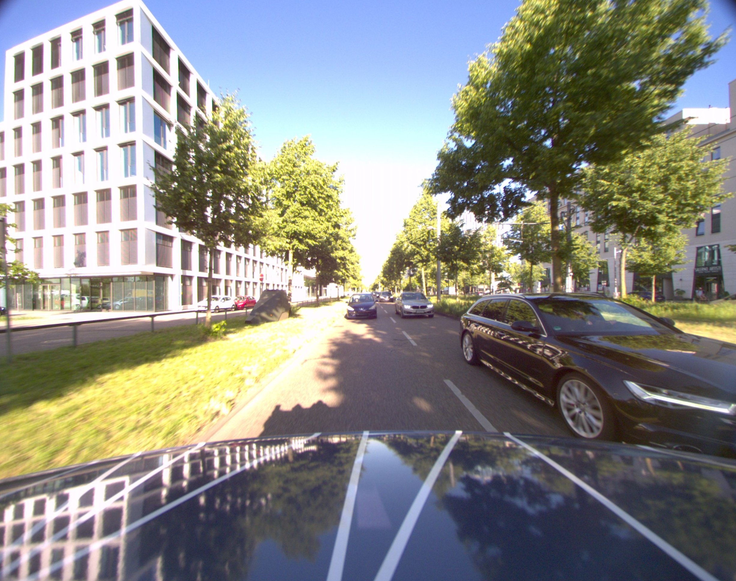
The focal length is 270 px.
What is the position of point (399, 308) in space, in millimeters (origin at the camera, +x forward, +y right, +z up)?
(16634, 1925, -1144)

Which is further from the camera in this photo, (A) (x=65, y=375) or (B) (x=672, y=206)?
(B) (x=672, y=206)

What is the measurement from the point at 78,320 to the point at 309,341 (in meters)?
19.2

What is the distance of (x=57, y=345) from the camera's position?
8809 mm

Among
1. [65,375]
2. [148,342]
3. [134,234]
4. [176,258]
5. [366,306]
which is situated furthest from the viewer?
[176,258]

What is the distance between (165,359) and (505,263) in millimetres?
38298

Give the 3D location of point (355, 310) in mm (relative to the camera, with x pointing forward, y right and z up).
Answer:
(15204, -656, -1137)

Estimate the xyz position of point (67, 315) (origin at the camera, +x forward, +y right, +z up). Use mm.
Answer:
(21510, -23699, -1967)

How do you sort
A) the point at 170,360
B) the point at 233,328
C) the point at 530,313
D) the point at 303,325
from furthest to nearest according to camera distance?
the point at 303,325 > the point at 233,328 > the point at 170,360 > the point at 530,313

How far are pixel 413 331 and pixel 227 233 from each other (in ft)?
24.3

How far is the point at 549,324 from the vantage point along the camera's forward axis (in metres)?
4.93

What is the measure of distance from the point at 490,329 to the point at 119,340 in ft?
36.6

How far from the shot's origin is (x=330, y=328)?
41.7 feet

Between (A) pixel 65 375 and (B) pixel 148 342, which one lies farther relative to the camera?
(B) pixel 148 342

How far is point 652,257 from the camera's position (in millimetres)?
27440

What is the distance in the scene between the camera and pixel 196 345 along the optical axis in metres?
7.94

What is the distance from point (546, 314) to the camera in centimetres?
533

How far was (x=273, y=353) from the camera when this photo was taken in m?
6.94

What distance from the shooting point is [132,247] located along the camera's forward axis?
2166cm

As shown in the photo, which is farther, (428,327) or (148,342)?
(428,327)

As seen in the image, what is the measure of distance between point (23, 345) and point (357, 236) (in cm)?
2407

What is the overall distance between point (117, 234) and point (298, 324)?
19.6 metres

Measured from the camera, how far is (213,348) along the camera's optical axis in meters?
7.57
